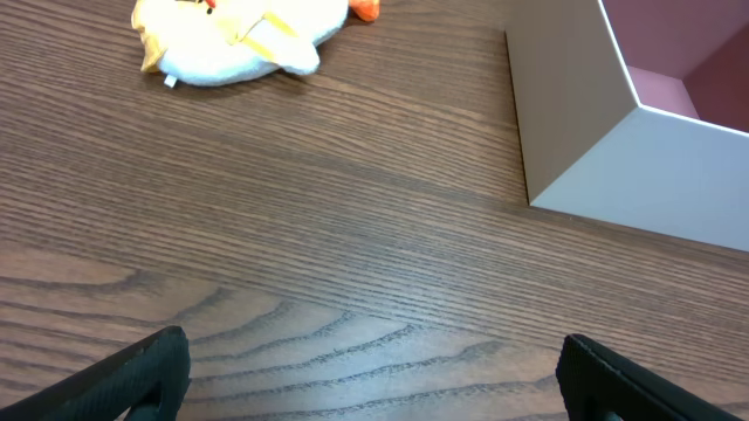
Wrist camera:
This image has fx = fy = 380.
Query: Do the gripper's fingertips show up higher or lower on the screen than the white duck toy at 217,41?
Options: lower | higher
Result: lower
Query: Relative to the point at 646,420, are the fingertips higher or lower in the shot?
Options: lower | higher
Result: higher
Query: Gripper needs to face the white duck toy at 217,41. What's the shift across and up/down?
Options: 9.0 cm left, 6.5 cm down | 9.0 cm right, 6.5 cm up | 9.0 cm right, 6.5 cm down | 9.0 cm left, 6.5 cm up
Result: 9.0 cm left, 6.5 cm up
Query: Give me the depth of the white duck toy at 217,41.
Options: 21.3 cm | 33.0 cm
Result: 21.3 cm
